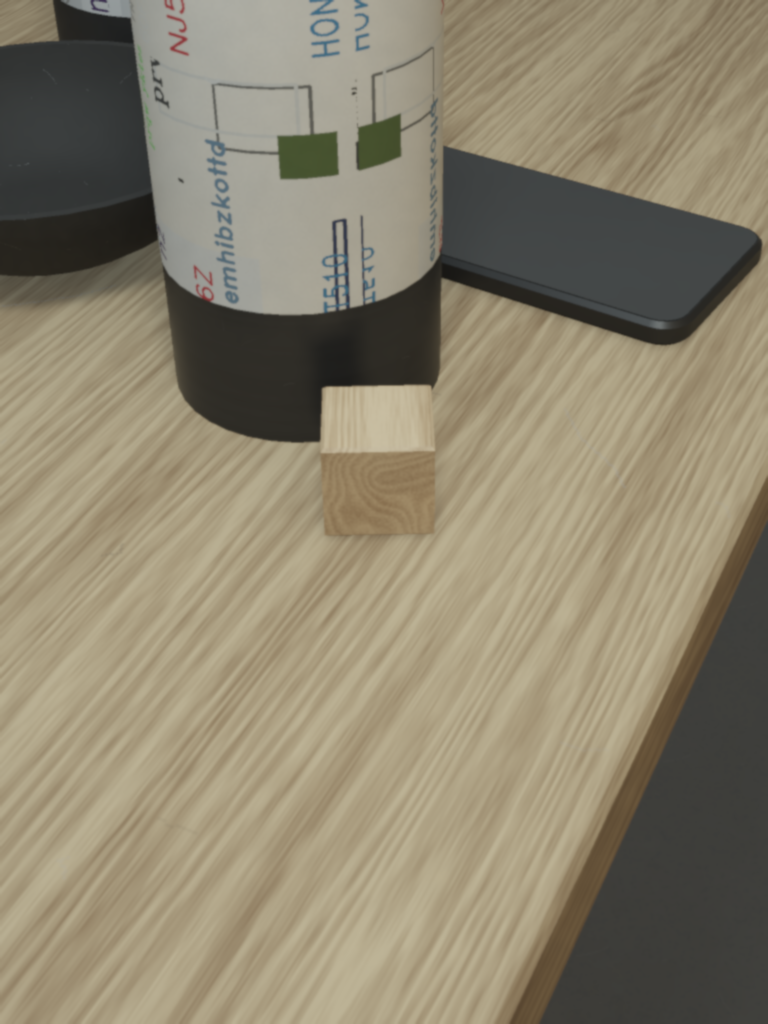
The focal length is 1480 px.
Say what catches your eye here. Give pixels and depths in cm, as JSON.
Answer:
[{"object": "block", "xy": [378, 460], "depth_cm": 35.1}]

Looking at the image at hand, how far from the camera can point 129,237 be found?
44.0 cm

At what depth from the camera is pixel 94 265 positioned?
0.45 m

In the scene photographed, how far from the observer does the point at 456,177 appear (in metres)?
0.50

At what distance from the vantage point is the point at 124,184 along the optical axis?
508 millimetres

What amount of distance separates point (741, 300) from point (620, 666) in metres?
0.17

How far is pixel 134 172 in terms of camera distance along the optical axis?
51.2 centimetres

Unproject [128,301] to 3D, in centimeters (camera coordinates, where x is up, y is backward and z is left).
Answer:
(6.5, -45.5, 7.9)

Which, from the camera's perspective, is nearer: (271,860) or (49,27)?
(271,860)

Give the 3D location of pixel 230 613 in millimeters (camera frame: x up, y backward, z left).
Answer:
(-24, -345, 36)

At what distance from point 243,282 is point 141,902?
158 millimetres

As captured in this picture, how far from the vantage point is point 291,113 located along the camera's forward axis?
1.109 feet

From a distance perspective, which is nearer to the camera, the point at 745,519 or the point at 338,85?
the point at 338,85

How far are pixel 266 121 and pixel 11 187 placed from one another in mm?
198

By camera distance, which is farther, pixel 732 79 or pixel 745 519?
pixel 732 79

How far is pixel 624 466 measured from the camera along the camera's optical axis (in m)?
0.39

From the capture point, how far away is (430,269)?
38.9 centimetres
